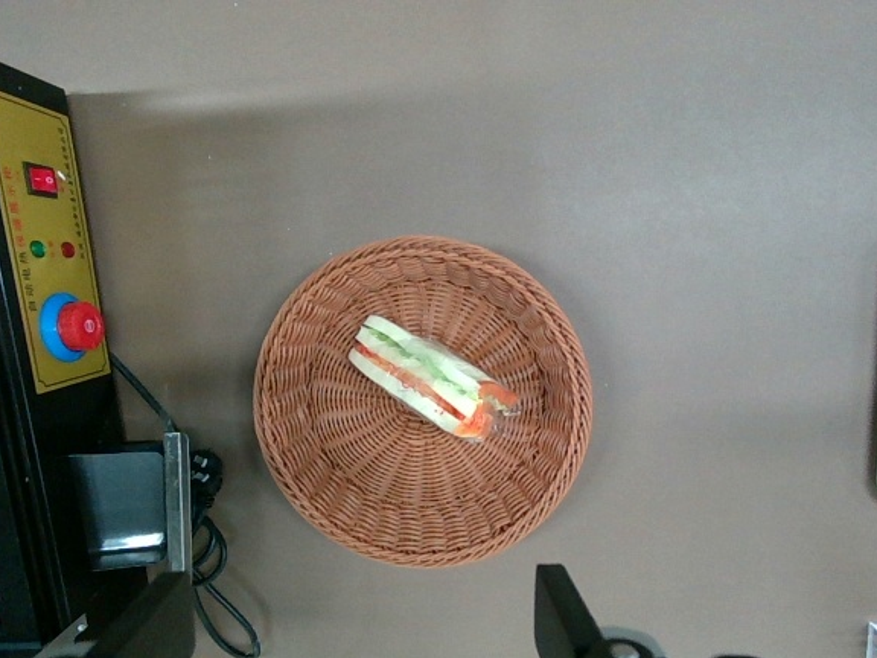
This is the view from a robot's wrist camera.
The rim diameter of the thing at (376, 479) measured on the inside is 27.3 cm.
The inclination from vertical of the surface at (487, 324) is 85°.
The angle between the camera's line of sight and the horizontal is 83°.
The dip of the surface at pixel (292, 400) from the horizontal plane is 59°.
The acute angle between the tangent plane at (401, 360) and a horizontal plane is 48°.
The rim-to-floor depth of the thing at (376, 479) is 4.4 cm.
